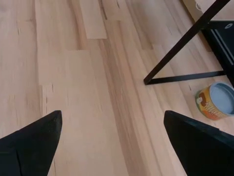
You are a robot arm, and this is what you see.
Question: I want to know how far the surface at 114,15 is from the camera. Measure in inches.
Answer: 14.0 in.

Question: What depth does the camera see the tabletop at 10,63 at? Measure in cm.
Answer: 23.8 cm.

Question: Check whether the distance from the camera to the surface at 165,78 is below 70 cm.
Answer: Yes.

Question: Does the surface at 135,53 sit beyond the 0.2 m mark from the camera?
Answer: Yes.

